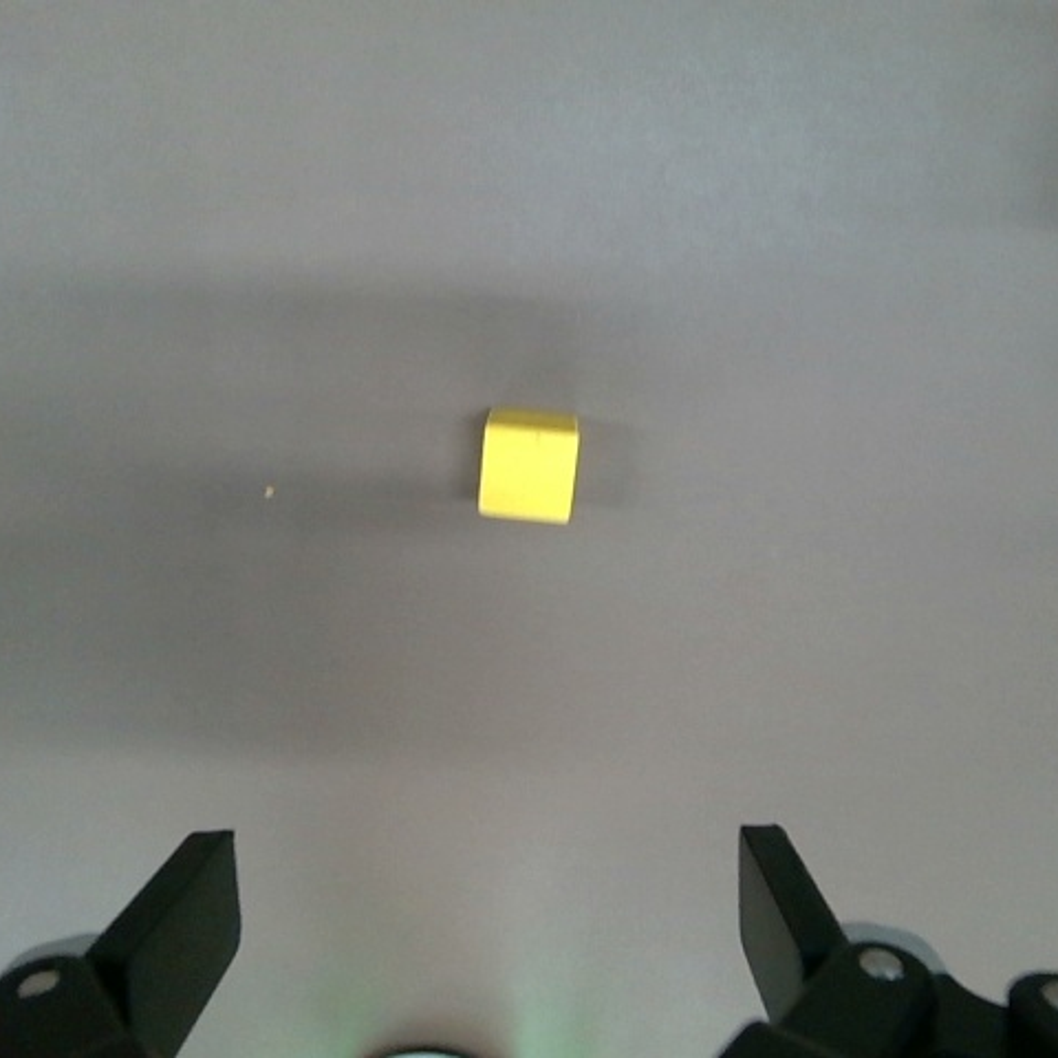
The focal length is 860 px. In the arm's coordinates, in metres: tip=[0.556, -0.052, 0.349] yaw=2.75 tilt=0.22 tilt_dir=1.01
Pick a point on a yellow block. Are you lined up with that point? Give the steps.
Yellow block: at (525, 468)
Spot straight below the gripper: (538, 460)
Gap right in the picture: about -0.007 m
Gap up in the picture: about -0.005 m
Picture right, in the arm's axes = (cos(yaw), sin(yaw)) = (cos(2.75), sin(2.75)) = (-0.924, 0.382)
Picture up, in the arm's axes = (-sin(yaw), cos(yaw)) = (-0.382, -0.924)
Move = gap right * picture right + gap up * picture up = -0.007 * (-0.924, 0.382) + (-0.005) * (-0.382, -0.924) = (0.008, 0.002) m
Target = tip + move = (0.556, -0.052) + (0.008, 0.002) = (0.564, -0.050) m
Distance to move = sqrt(0.008^2 + 0.002^2) = 0.008 m
Lined up (within 0.02 m)? 0.008 < 0.02, so yes
